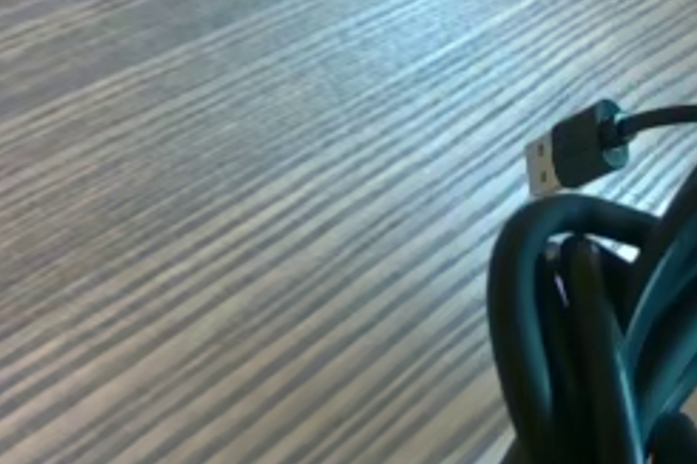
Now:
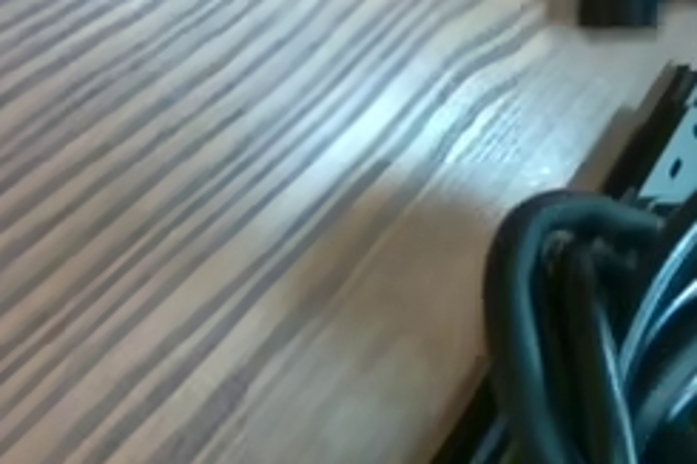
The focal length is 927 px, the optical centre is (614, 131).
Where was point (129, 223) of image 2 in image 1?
[413, 343]
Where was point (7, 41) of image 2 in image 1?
[335, 175]
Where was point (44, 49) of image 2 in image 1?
[362, 183]
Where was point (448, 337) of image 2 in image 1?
out of view
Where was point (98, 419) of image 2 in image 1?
out of view
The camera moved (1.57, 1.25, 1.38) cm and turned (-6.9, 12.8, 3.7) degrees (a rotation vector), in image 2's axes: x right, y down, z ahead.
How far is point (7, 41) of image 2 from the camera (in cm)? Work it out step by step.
Same point in image 1: (335, 175)
Lens distortion: too large to triangulate
Estimated depth ≈ 24.8 cm
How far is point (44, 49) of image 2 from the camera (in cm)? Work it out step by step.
Same point in image 1: (362, 183)
Lens distortion: too large to triangulate
Estimated depth ≈ 25.5 cm
